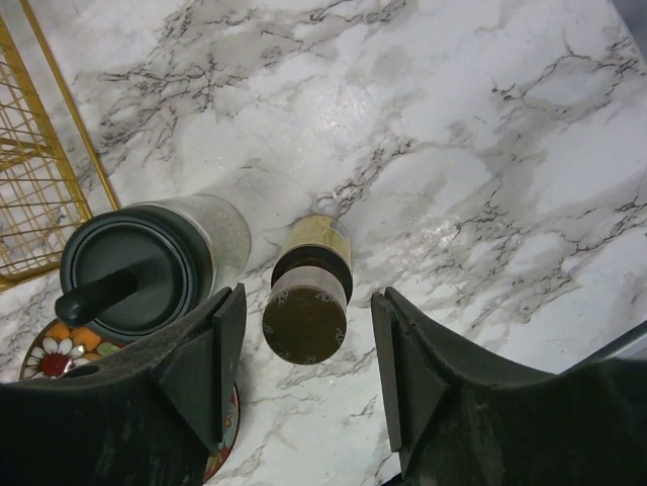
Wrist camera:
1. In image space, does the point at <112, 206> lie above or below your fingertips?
Above
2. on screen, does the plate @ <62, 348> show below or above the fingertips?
Below
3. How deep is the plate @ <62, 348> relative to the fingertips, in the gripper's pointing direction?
Approximately 1.8 in
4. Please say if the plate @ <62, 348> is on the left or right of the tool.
Left
